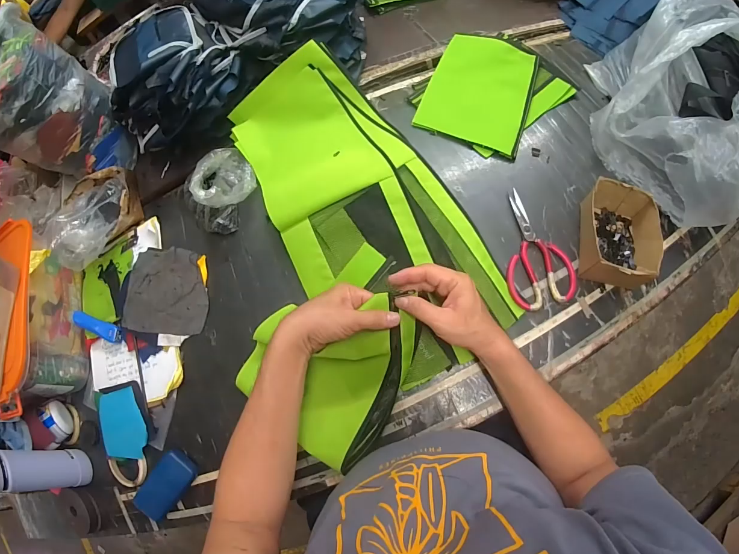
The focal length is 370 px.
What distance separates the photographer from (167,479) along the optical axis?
46.1 centimetres

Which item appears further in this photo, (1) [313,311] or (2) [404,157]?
(2) [404,157]

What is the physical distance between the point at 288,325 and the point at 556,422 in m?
0.34

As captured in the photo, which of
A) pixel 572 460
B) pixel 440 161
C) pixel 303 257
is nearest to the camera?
pixel 572 460

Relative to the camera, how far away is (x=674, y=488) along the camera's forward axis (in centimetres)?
86.8

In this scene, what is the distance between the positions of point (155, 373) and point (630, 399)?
4.723 ft

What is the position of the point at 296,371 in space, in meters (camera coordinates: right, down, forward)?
(-0.087, 0.112, 0.421)

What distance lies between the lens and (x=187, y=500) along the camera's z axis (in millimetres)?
472

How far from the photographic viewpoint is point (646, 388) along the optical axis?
1.03m

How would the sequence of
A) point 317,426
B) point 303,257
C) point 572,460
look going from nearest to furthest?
1. point 572,460
2. point 317,426
3. point 303,257

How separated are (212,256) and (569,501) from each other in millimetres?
650

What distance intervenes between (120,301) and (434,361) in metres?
0.54

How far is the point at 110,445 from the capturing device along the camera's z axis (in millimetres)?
493

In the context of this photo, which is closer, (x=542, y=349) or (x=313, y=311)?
(x=313, y=311)

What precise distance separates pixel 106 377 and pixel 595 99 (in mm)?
1096

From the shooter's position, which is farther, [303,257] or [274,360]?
[303,257]

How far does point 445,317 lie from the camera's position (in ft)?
1.42

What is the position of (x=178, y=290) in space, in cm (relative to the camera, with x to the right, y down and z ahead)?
(-32.0, 2.3, 55.9)

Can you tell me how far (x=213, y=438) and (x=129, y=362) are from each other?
8.35 inches

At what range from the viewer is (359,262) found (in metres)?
0.53

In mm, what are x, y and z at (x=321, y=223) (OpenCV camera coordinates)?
(-71, -79, 537)

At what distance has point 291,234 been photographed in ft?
1.78

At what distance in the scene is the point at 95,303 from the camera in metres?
0.57
